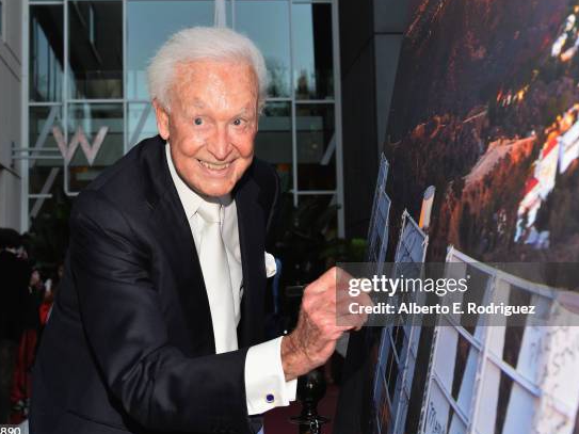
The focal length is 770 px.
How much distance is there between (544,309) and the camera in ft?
2.61

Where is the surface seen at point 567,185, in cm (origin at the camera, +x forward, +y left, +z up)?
(75, -27, 3)

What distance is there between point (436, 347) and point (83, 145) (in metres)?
14.5

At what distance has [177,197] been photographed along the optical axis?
172 centimetres

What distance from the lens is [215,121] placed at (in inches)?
62.4

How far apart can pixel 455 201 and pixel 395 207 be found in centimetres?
55

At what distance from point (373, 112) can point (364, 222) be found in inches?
67.2

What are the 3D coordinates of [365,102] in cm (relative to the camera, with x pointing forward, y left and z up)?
(1198, -118, 178)

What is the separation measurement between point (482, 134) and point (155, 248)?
807 millimetres

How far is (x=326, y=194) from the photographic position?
51.2ft

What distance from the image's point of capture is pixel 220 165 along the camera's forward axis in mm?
1664

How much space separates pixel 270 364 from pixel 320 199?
12.0 meters

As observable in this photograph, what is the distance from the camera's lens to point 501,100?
0.98m

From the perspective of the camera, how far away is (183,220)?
1.70 m

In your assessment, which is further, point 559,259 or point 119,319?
point 119,319

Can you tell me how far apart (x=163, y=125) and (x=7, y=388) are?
5.18m

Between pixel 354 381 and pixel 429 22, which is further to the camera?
pixel 354 381

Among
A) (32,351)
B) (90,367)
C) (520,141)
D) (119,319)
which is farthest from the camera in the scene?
(32,351)

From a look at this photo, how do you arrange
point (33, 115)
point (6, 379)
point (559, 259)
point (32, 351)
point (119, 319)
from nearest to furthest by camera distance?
point (559, 259) < point (119, 319) < point (6, 379) < point (32, 351) < point (33, 115)

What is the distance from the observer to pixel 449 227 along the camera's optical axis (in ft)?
3.70

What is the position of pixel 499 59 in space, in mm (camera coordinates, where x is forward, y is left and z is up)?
(1023, -279, 210)

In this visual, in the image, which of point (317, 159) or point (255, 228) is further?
point (317, 159)

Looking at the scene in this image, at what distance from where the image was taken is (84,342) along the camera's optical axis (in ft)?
5.77
